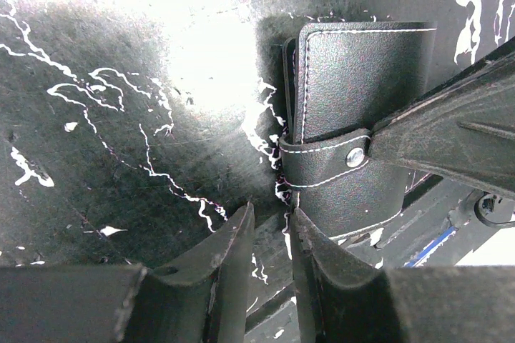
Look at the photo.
Prompt: Given the gripper's current pointing direction, how far ahead of the fingertips is the card holder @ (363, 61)?
(A) 3.0 centimetres (B) 5.6 centimetres (C) 1.6 centimetres
Response: A

Prompt: how far sideways is the card holder from the tool tip
(A) 3.7 centimetres to the right (B) 3.7 centimetres to the left
Response: A

